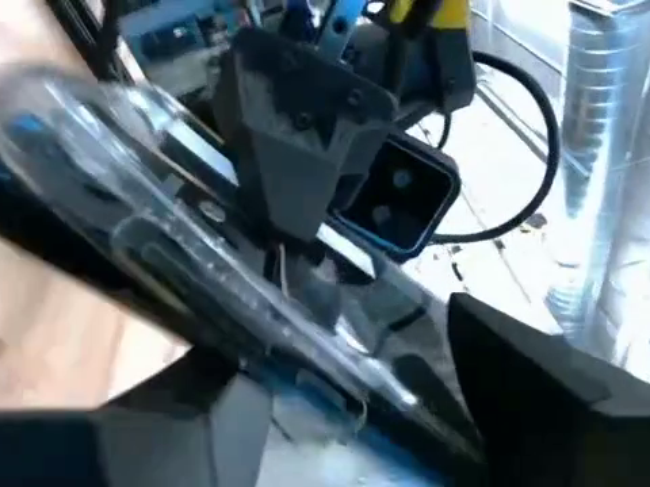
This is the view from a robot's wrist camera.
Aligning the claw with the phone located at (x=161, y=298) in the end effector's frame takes 4.3 cm to the left and 1.5 cm up.
